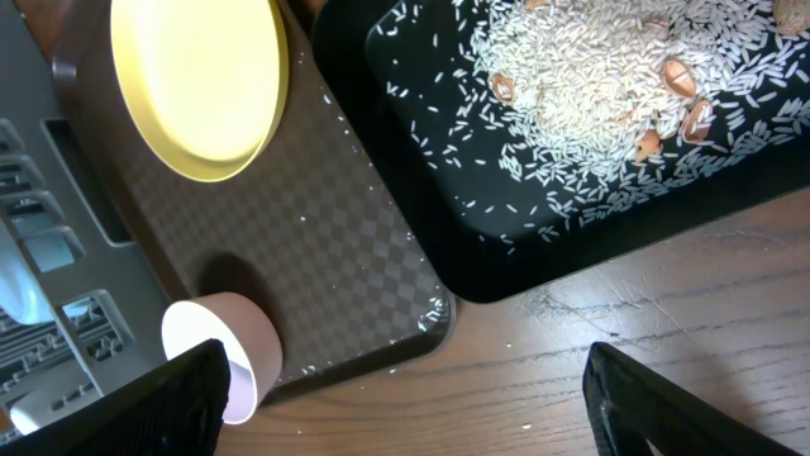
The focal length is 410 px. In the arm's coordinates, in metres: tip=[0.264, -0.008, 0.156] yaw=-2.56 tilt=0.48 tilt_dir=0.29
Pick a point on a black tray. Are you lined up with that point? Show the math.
Black tray: at (485, 274)
Where the gripper would land: (532, 212)
Error right in the image ≈ -0.022 m
Error up in the image ≈ -0.039 m
Image right, in the arm's axes = (cos(yaw), sin(yaw)) = (cos(-2.56), sin(-2.56)) = (-0.836, -0.549)
Image up, in the arm's axes = (-sin(yaw), cos(yaw)) = (0.549, -0.836)
Move = error right × image right + error up × image up = -0.022 × (-0.836, -0.549) + (-0.039) × (0.549, -0.836) = (-0.003, 0.045) m
Goal = tip + move = (0.264, -0.008) + (-0.003, 0.045) = (0.261, 0.037) m
Length of the move = √((-0.003)² + 0.045²) = 0.045 m
Lined up (within 0.02 m)? 0.045 ≥ 0.02, so no
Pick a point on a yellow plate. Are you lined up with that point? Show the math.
Yellow plate: at (198, 48)
Where the gripper would land: (532, 212)
Error right in the image ≈ -0.262 m
Error up in the image ≈ 0.100 m
Image right, in the arm's axes = (cos(yaw), sin(yaw)) = (cos(-2.56), sin(-2.56)) = (-0.836, -0.549)
Image up, in the arm's axes = (-sin(yaw), cos(yaw)) = (0.549, -0.836)
Move = error right × image right + error up × image up = -0.262 × (-0.836, -0.549) + 0.100 × (0.549, -0.836) = (0.274, 0.060) m
Goal = tip + move = (0.264, -0.008) + (0.274, 0.060) = (0.538, 0.052) m
Length of the move = √(0.274² + 0.060²) = 0.280 m
Lined up (within 0.02 m)? 0.280 ≥ 0.02, so no
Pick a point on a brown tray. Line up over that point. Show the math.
Brown tray: at (287, 234)
Where the gripper would land: (532, 212)
Error right in the image ≈ -0.187 m
Error up in the image ≈ -0.042 m
Image right, in the arm's axes = (cos(yaw), sin(yaw)) = (cos(-2.56), sin(-2.56)) = (-0.836, -0.549)
Image up, in the arm's axes = (-sin(yaw), cos(yaw)) = (0.549, -0.836)
Move = error right × image right + error up × image up = -0.187 × (-0.836, -0.549) + (-0.042) × (0.549, -0.836) = (0.133, 0.138) m
Goal = tip + move = (0.264, -0.008) + (0.133, 0.138) = (0.397, 0.130) m
Length of the move = √(0.133² + 0.138²) = 0.192 m
Already lined up (within 0.02 m)? 0.192 ≥ 0.02, so no
